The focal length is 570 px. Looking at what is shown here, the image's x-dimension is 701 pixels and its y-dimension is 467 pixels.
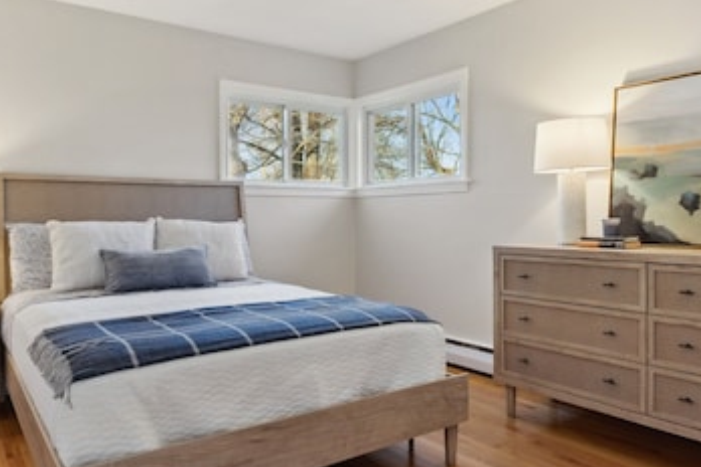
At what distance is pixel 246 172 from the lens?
14.8 feet

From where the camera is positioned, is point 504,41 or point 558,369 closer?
point 558,369

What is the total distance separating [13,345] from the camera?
8.63 feet

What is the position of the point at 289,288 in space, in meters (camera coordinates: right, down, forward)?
(-0.35, 0.31, 3.18)

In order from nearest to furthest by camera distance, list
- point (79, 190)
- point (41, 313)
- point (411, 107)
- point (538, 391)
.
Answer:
point (41, 313), point (538, 391), point (79, 190), point (411, 107)

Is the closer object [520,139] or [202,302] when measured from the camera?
[202,302]

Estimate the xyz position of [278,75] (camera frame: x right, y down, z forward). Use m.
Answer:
(-0.59, -1.28, 4.55)

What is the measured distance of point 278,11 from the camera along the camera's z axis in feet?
12.3

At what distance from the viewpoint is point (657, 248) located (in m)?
2.89

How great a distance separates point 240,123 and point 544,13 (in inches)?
91.8

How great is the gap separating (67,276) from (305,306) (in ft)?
4.83

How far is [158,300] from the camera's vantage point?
9.06 feet

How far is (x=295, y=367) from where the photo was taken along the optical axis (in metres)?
2.06

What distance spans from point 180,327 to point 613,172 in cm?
241

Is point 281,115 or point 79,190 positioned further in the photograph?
point 281,115

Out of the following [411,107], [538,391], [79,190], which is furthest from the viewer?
[411,107]

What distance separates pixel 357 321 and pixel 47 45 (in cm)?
275

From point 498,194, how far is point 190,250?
2.02 metres

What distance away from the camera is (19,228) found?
3240mm

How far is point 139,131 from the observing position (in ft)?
12.8

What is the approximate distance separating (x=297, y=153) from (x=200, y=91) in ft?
3.23

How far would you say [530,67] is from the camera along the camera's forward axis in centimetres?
359

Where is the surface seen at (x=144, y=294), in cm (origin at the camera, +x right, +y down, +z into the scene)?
(-109, 32, 296)
